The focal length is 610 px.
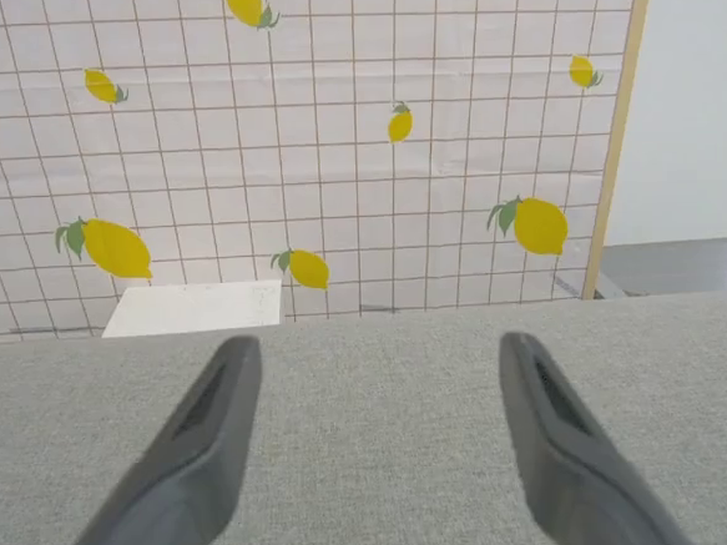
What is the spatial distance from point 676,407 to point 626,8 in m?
0.653

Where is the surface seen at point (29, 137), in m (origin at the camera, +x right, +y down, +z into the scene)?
(-0.416, -0.168, 0.756)

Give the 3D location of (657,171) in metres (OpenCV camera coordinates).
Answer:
(0.513, -0.176, 1.069)

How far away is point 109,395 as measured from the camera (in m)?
0.294

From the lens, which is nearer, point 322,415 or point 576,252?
point 322,415

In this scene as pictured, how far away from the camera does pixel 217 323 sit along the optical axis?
782mm

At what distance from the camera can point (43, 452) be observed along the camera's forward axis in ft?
0.841

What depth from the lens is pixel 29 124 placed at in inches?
29.51

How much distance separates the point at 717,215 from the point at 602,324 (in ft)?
3.094

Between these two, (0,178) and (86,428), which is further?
(0,178)

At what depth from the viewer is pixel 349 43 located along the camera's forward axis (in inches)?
29.46

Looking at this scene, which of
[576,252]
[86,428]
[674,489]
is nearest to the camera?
[674,489]

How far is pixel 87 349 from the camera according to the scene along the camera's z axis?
0.345 meters

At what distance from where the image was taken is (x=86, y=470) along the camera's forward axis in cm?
24.3

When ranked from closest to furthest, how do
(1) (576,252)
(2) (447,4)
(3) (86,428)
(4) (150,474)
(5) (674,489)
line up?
(4) (150,474), (5) (674,489), (3) (86,428), (2) (447,4), (1) (576,252)

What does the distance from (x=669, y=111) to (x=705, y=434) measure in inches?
35.96

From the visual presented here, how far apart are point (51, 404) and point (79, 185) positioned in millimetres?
576

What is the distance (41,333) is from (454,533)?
846 millimetres

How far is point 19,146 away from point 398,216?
1.630ft

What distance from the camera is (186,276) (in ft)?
2.850

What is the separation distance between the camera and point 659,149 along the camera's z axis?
1.050 m

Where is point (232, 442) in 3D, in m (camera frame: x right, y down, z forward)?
(-0.019, 0.024, 0.086)

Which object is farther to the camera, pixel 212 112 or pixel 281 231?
pixel 281 231
